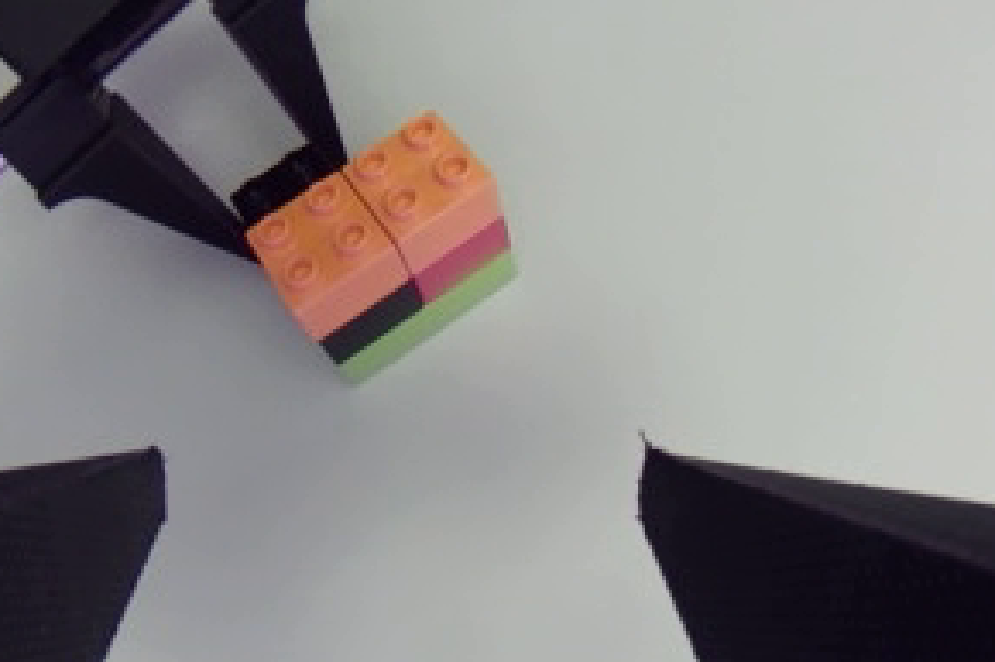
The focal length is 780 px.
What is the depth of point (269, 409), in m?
0.25
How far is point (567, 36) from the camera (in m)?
0.29
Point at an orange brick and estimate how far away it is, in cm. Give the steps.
Pixel: (324, 252)
Opposite edges: (293, 203), (363, 309)
Size in pixels = sqrt((363 - 293)^2 + (309 - 203)^2) = 127 px
Actual size ≈ 3.5 cm
Depth = focal length * actual size / size in pixels = 780 * 3.5 / 127 = 21.5 cm
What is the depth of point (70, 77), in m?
0.19
